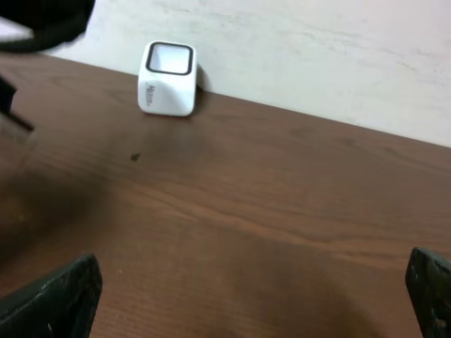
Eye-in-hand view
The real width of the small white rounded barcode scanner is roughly 9 cm.
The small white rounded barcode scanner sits 49 cm from the camera.
